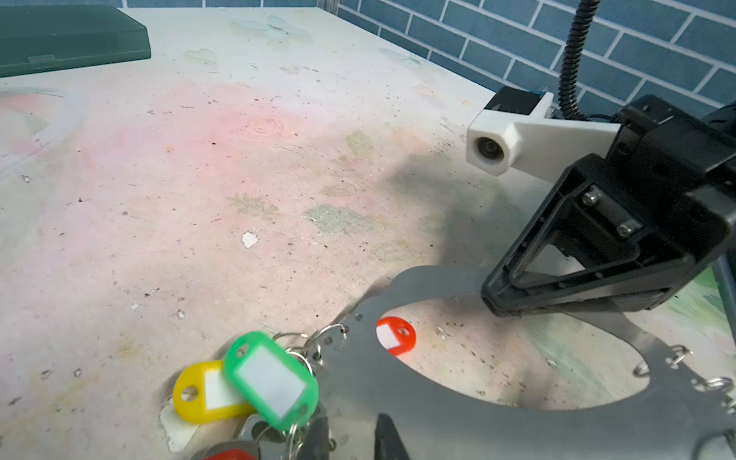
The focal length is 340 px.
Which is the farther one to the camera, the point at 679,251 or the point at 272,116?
the point at 272,116

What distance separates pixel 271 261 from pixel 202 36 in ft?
1.216

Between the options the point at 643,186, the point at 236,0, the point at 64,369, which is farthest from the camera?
the point at 236,0

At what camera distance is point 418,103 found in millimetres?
458

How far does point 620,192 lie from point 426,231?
0.414 feet

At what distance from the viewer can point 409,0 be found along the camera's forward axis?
68.0 centimetres

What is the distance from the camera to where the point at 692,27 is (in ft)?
1.613

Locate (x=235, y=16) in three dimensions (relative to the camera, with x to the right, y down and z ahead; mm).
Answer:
(-209, -310, 519)

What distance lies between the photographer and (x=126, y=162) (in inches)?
8.92

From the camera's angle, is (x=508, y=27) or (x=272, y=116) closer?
(x=272, y=116)

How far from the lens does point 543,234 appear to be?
0.170 metres

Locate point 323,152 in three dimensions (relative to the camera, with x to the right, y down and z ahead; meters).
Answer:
(-0.042, -0.064, 0.305)

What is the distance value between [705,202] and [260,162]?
0.255 metres

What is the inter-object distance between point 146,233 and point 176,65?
242 millimetres

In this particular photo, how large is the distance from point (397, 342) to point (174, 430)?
10.9 cm

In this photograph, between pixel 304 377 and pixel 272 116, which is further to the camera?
pixel 272 116

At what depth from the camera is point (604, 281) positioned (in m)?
0.154

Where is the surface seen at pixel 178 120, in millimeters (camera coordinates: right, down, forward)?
(-162, -86, 280)

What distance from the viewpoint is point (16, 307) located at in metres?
0.142

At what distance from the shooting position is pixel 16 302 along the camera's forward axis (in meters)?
0.144

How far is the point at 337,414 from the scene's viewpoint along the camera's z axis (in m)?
0.142

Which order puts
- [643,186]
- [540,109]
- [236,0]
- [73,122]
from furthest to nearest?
[236,0] → [73,122] → [540,109] → [643,186]

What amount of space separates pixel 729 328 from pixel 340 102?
0.399 m
